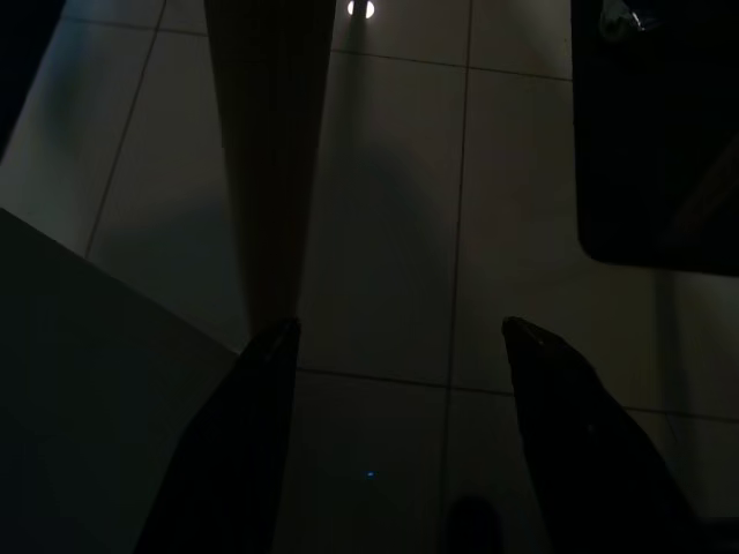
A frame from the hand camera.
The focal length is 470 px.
Query: What is the distance between the camera and point (439, 379)? Use a full sentence.
Result: Looking through the camera, point (439, 379) is about 67.9 cm away.
Query: What is the distance between the camera and point (462, 223)? Use a full sentence.
Result: Looking through the camera, point (462, 223) is about 77.8 cm away.
Query: What is the distance between the camera and point (449, 504)? Use a full sentence.
Result: Looking through the camera, point (449, 504) is about 62.2 cm away.
Query: What is the distance between the camera and point (358, 91)? Use a full sentence.
Result: Looking through the camera, point (358, 91) is about 84.5 cm away.
Query: What is the distance between the camera and point (483, 139)? Use a full sentence.
Result: Looking through the camera, point (483, 139) is about 82.9 cm away.
Query: What is the distance between the camera and point (718, 299)? Use a full sentence.
Result: Looking through the camera, point (718, 299) is about 77.4 cm away.
